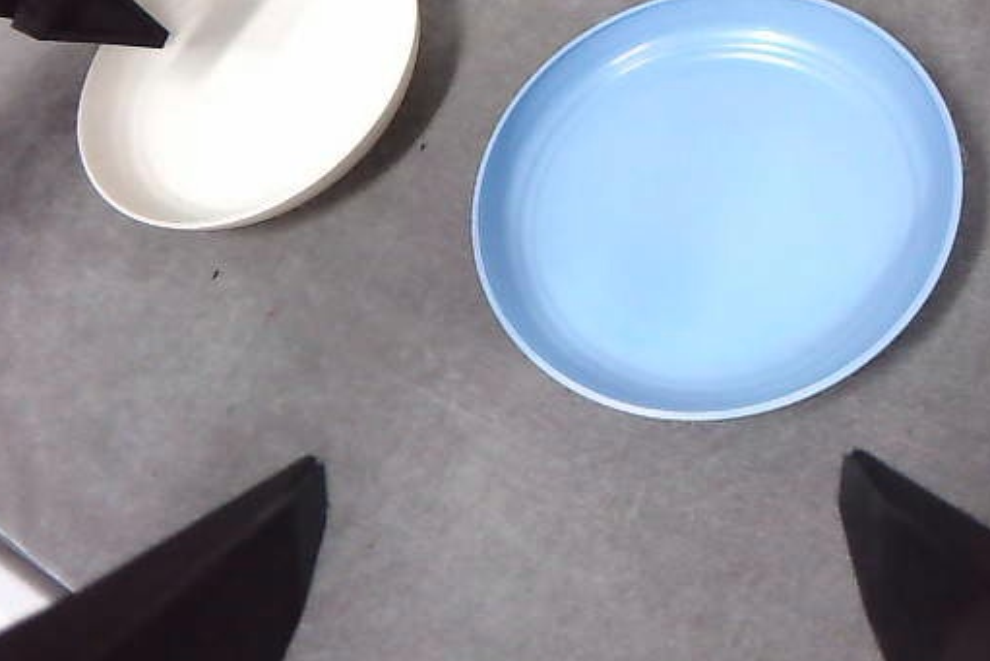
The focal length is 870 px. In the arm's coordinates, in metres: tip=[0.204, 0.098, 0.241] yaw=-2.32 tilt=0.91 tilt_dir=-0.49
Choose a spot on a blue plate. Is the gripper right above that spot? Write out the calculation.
Blue plate: at (717, 200)
Going straight down, the gripper lands at: (773, 643)
Error right in the picture ≈ -0.006 m
Error up in the picture ≈ 0.176 m
Picture right, in the arm's axes = (cos(yaw), sin(yaw)) = (cos(-2.32), sin(-2.32)) = (-0.681, -0.732)
Picture up, in the arm's axes = (-sin(yaw), cos(yaw)) = (0.732, -0.681)
Move = error right * picture right + error up * picture up = -0.006 * (-0.681, -0.732) + 0.176 * (0.732, -0.681) = (0.133, -0.115) m
Goal = tip + move = (0.204, 0.098) + (0.133, -0.115) = (0.337, -0.017) m
Length of the move = sqrt(0.133^2 + (-0.115)^2) = 0.176 m
Lined up (within 0.02 m)? 0.176 >= 0.02, so no
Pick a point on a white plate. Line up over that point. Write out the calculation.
White plate: at (250, 61)
Going straight down, the gripper lands at: (773, 643)
Error right in the picture ≈ -0.257 m
Error up in the picture ≈ 0.302 m
Picture right, in the arm's axes = (cos(yaw), sin(yaw)) = (cos(-2.32), sin(-2.32)) = (-0.681, -0.732)
Picture up, in the arm's axes = (-sin(yaw), cos(yaw)) = (0.732, -0.681)
Move = error right * picture right + error up * picture up = -0.257 * (-0.681, -0.732) + 0.302 * (0.732, -0.681) = (0.396, -0.018) m
Goal = tip + move = (0.204, 0.098) + (0.396, -0.018) = (0.600, 0.080) m
Length of the move = sqrt(0.396^2 + (-0.018)^2) = 0.396 m
Lined up before the move (within 0.02 m)? 0.396 >= 0.02, so no
